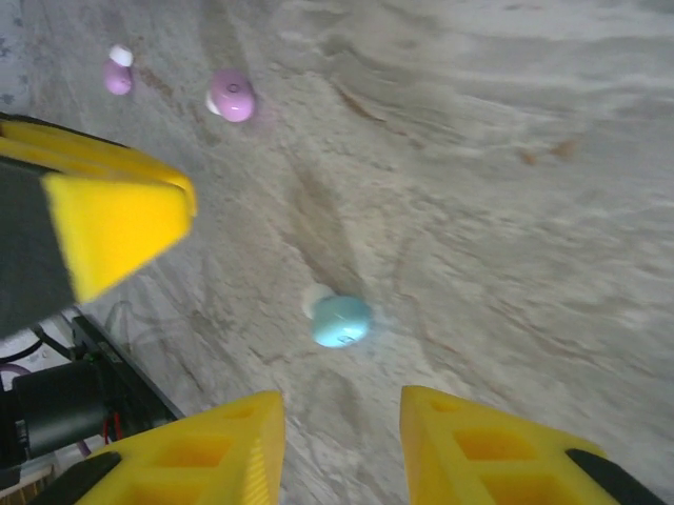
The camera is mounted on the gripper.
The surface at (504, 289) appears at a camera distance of 10.3 centimetres.
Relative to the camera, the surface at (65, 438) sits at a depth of 30.4 centimetres.
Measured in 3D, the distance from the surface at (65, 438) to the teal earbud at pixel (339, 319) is 29.2 centimetres.
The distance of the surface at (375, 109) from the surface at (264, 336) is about 10.7 centimetres.
